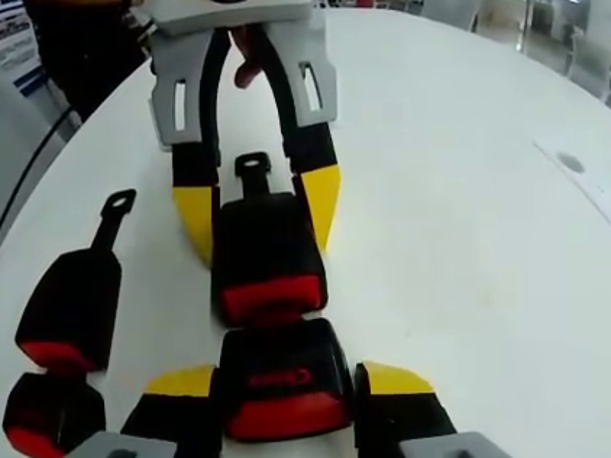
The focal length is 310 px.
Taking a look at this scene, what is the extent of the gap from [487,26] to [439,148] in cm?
530.1

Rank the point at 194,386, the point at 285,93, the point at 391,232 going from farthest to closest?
the point at 391,232 > the point at 285,93 > the point at 194,386

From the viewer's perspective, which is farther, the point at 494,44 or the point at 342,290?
the point at 494,44

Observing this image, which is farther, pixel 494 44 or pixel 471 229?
pixel 494 44

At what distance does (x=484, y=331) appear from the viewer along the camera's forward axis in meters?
0.137

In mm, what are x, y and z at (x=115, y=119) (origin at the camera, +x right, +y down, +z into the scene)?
(-277, -166, 370)

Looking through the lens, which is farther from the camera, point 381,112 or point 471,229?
point 381,112

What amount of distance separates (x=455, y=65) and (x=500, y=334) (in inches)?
20.65

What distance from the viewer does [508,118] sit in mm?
331

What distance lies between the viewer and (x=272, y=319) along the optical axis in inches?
5.18

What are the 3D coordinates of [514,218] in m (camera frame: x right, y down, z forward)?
(0.164, -0.010, 0.199)

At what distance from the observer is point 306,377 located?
0.100 meters

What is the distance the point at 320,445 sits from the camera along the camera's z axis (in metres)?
0.103

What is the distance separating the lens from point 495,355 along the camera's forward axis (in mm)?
127

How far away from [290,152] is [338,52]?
18.06 inches

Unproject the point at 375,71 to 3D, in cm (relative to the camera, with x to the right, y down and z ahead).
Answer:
(11.2, -24.0, 41.9)

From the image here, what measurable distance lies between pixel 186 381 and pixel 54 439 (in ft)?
0.228

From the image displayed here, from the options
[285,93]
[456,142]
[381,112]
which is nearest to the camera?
[285,93]

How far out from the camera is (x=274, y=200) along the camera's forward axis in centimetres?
16.6

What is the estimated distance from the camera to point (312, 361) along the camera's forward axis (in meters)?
0.105

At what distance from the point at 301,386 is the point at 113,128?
40.8cm

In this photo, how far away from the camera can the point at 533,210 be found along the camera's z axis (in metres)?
0.206

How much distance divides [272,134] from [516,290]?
0.244 metres
